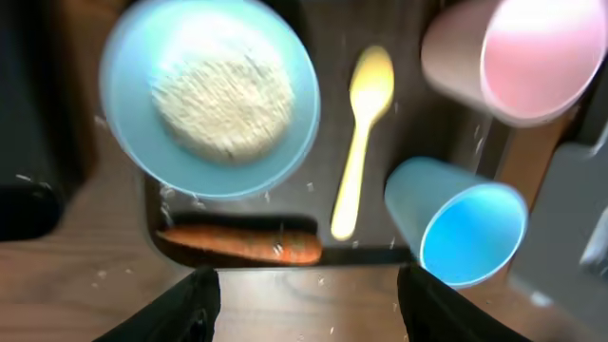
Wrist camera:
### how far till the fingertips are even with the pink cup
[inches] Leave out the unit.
6.0

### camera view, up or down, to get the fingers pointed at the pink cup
up

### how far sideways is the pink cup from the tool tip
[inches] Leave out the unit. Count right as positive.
+5.6

